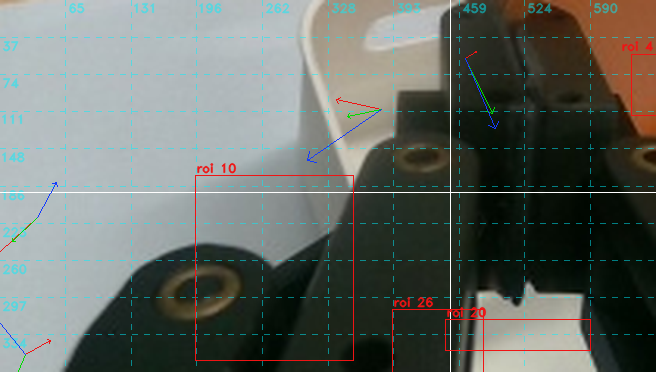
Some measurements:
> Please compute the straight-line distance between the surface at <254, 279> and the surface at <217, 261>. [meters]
~0.005 metres.
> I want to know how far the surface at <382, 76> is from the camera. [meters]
~0.249 metres.
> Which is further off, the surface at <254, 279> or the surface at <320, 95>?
The surface at <320, 95>.
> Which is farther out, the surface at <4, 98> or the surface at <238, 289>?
The surface at <4, 98>.
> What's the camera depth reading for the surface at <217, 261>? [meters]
~0.072 metres.
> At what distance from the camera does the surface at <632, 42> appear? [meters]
~0.143 metres.
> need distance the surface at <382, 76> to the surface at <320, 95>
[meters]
~0.076 metres.
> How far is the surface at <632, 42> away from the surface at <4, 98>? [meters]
~0.225 metres.
